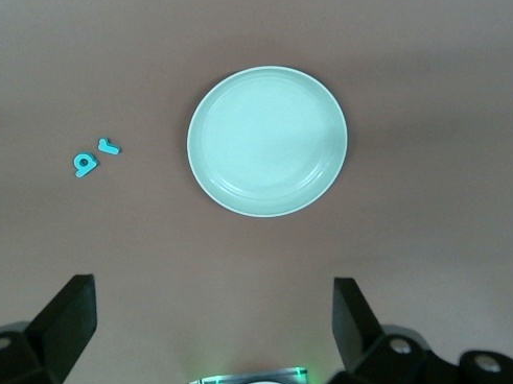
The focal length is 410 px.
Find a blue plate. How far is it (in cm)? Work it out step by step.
Location: (266, 138)
Edge pixels: (187, 141), (346, 141)
Span in pixels = 346 - 187 = 159 px
True span ≈ 19.7 cm
Distance = focal length * true span / span in pixels = 410 * 19.7 / 159 = 50.8 cm
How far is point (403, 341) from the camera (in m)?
0.104
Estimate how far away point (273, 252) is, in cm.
58.0
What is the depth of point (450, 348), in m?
0.659
